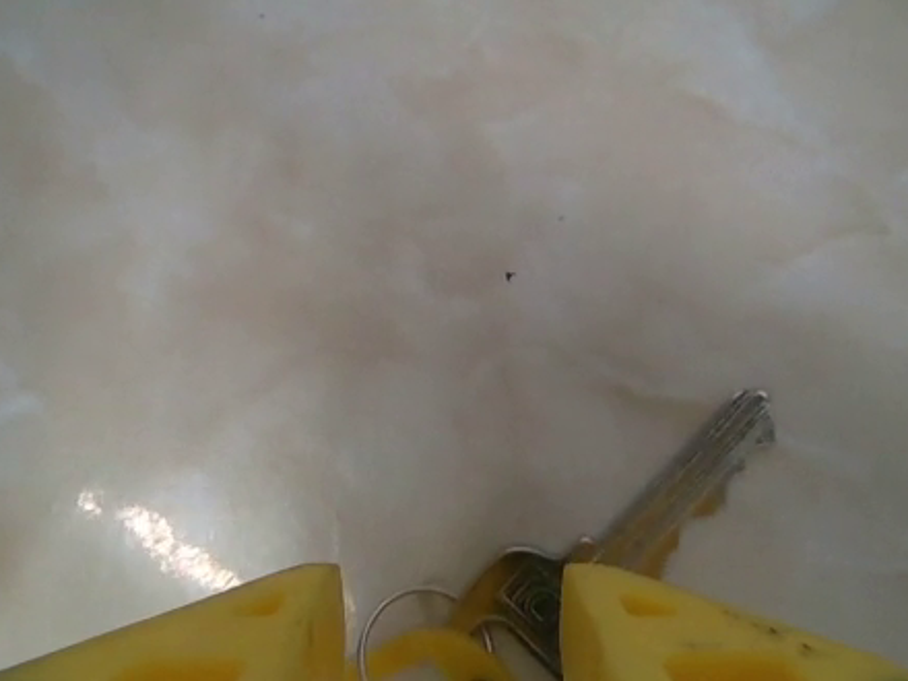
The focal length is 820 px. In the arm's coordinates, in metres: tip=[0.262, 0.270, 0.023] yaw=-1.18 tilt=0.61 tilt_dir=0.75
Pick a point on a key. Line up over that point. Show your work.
Key: pixel (514, 597)
Spot straight below the gripper: (478, 577)
Error right in the image ≈ 0.005 m
Error up in the image ≈ -0.003 m
Image right, in the arm's axes = (cos(yaw), sin(yaw)) = (cos(-1.18), sin(-1.18)) = (0.381, -0.925)
Image up, in the arm's axes = (-sin(yaw), cos(yaw)) = (0.925, 0.381)
Move = error right × image right + error up × image up = 0.005 × (0.381, -0.925) + (-0.003) × (0.925, 0.381) = (-0.001, -0.006) m
Target = tip + move = (0.262, 0.270) + (-0.001, -0.006) = (0.261, 0.264) m
Length of the move = √((-0.001)² + (-0.006)²) = 0.006 m
Already lined up (within 0.02 m)? 0.006 < 0.02, so yes
